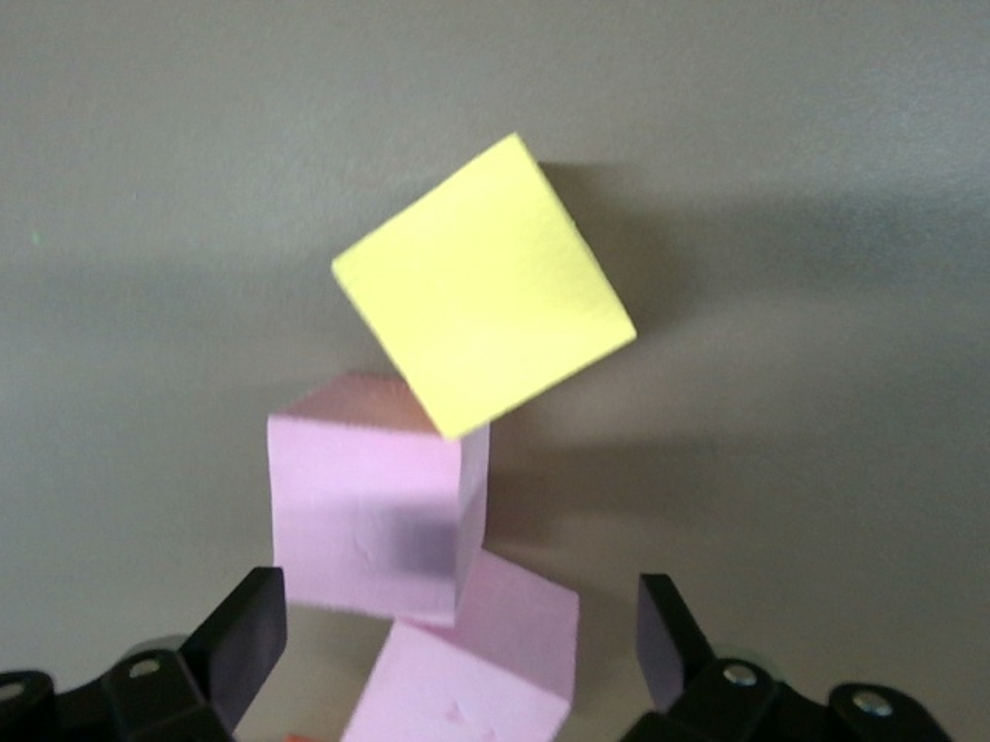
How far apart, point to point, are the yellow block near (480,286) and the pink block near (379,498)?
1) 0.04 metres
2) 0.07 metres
2
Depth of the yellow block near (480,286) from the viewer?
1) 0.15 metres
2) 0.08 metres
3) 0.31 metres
1
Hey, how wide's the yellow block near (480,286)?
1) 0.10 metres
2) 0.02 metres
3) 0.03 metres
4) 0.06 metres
4
